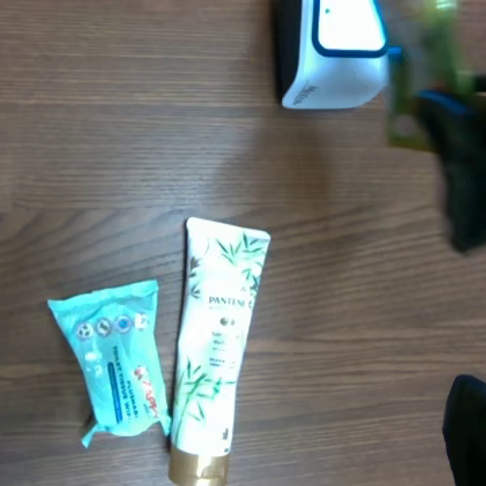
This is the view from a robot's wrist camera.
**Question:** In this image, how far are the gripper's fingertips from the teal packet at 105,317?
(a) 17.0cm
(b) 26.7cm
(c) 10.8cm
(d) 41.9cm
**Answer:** b

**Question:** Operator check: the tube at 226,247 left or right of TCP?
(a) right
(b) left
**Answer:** a

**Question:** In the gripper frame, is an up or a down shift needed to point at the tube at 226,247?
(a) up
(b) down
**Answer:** b

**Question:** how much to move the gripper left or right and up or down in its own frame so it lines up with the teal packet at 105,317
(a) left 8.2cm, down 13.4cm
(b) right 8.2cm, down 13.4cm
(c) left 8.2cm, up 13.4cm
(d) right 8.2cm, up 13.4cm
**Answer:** a

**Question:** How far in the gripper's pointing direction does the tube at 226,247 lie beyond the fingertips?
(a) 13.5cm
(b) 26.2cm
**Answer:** b

